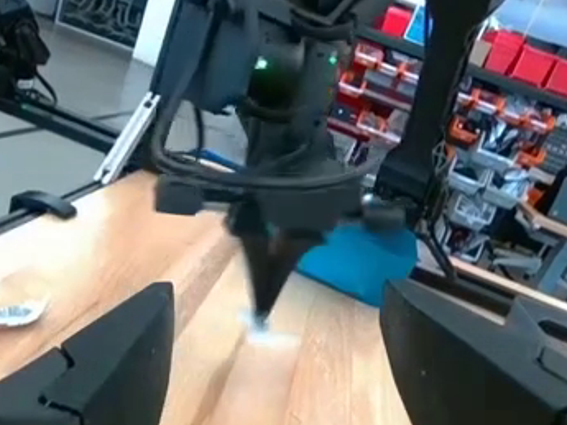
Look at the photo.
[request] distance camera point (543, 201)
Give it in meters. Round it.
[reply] 2.22 meters
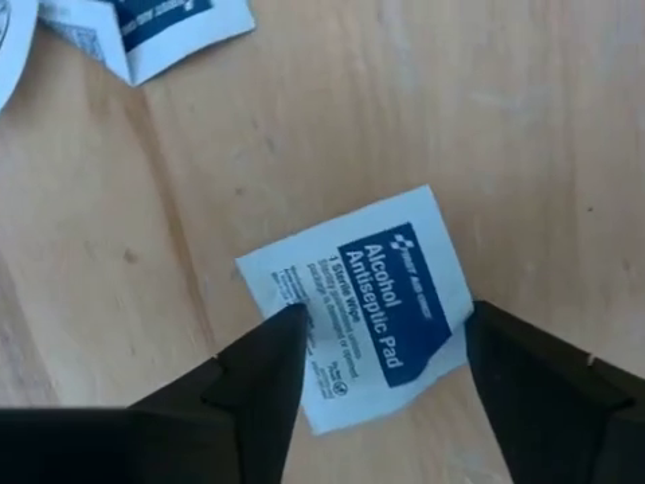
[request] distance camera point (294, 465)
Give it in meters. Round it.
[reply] 0.11 meters
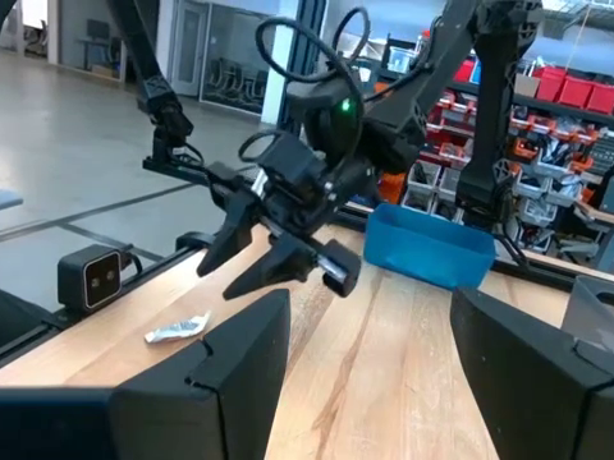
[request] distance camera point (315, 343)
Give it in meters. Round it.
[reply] 0.40 meters
